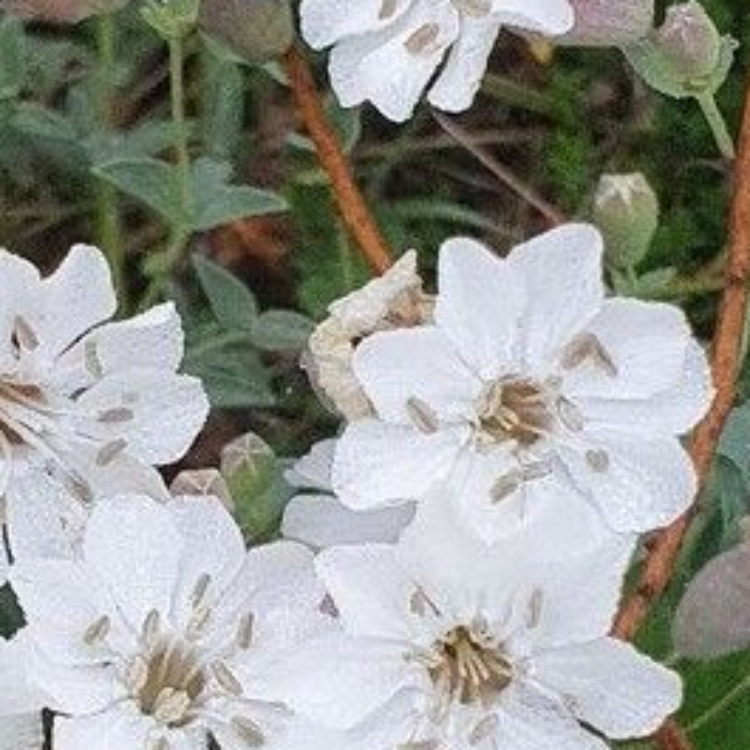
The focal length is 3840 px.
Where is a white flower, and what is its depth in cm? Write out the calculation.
Location: (474, 689)
Endpoints: (270, 672), (672, 706)
Size in pixels = √((672 - 270)² + (706 - 672)²) = 403 px
Physical size ≈ 2.3 cm
Distance = focal length · physical size / size in pixels = 3840 · 2.3 / 403 = 21.9 cm
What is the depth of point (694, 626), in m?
0.247
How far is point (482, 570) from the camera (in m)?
0.218
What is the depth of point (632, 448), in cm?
22.3
